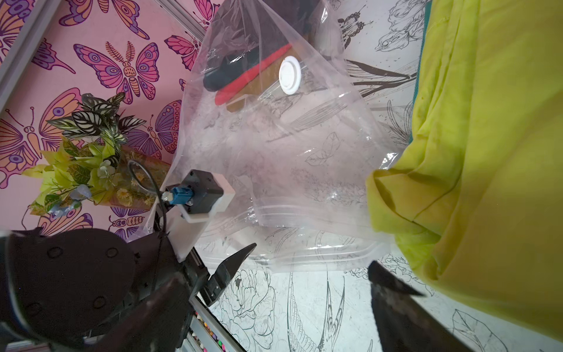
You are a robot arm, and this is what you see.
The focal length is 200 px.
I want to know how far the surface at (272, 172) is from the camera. 0.385 meters from the camera.
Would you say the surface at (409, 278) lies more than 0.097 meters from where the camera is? Yes.
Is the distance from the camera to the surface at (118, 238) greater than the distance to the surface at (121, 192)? No.
